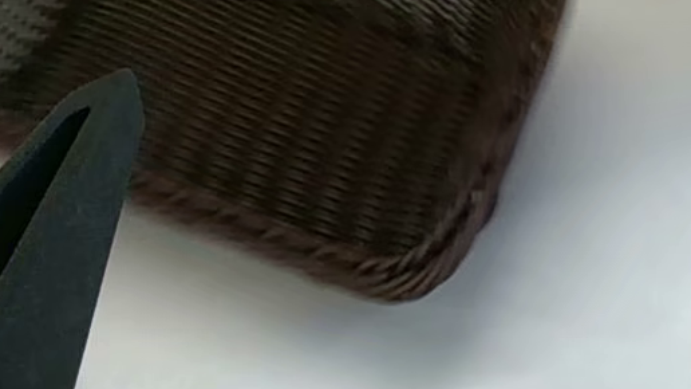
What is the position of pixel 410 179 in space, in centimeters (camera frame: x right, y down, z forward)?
(3.3, -0.8, 42.9)

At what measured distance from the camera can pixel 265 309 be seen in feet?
1.396

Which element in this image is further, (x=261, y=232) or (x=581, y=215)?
(x=581, y=215)

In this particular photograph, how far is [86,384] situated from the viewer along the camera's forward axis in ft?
1.386

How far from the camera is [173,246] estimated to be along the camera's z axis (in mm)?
443

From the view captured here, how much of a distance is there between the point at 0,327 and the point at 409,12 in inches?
15.34

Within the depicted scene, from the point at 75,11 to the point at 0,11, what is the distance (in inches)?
1.83

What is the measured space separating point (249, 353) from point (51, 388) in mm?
328

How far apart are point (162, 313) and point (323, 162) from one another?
0.351 ft

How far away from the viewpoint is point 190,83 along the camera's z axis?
1.516ft

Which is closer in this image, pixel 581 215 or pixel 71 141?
pixel 71 141

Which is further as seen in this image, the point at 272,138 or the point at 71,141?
the point at 272,138

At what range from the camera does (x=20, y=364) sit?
8.7cm

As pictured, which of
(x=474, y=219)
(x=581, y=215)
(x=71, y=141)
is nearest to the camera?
(x=71, y=141)

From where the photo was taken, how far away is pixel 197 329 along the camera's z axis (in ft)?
1.396

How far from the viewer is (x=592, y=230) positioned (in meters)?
0.420

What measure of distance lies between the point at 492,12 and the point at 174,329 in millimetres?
218

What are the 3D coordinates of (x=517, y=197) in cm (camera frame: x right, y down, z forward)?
(8.6, 0.1, 43.1)

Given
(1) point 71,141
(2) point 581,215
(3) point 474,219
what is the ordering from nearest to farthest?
(1) point 71,141 → (3) point 474,219 → (2) point 581,215

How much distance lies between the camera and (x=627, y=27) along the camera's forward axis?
18.10 inches

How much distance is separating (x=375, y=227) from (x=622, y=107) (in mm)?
144

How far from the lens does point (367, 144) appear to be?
0.439 metres

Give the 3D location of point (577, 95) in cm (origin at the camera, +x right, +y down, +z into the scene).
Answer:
(12.3, -5.2, 44.8)
